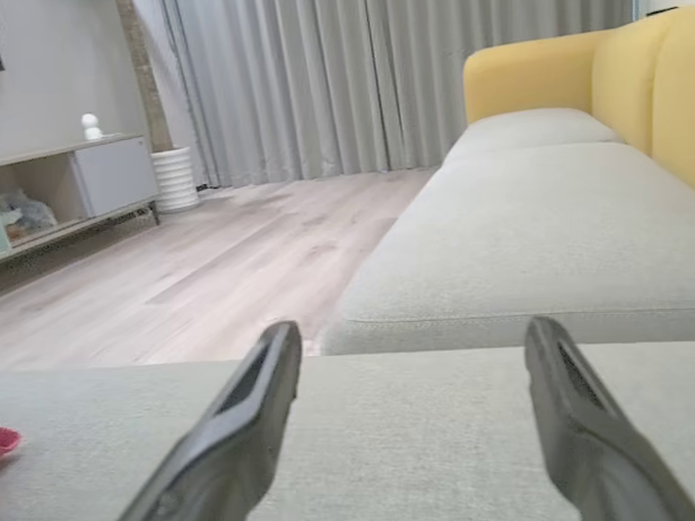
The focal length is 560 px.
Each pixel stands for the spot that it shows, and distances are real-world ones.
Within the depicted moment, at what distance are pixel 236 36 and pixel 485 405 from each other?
3.82m

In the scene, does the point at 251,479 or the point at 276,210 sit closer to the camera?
the point at 251,479

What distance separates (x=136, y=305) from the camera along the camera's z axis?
1.89 meters

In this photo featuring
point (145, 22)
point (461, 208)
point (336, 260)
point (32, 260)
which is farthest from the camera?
point (145, 22)

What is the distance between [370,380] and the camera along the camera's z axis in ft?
1.38

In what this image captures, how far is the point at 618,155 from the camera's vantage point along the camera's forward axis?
122.8 centimetres

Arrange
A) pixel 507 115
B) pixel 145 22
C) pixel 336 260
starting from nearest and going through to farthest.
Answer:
pixel 336 260
pixel 507 115
pixel 145 22

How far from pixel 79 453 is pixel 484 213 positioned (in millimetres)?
647

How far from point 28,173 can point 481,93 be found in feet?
7.00

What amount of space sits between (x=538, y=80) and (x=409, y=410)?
2.52 m

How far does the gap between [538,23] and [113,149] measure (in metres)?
2.42

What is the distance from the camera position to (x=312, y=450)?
1.132 feet

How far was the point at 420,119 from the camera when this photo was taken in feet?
11.76

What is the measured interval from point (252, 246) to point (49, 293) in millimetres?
768

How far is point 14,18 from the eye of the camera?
2.78 metres

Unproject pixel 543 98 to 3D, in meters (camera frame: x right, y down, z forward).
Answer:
(0.912, -0.756, 2.568)

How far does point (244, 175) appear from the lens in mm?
4032

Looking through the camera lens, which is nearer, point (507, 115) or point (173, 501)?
point (173, 501)

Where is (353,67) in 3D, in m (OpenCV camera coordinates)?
(0.042, -1.220, 3.615)

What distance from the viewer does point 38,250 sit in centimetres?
299.9

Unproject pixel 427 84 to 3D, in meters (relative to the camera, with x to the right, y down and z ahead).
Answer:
(0.504, -1.099, 3.513)

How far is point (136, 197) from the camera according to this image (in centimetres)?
293.2
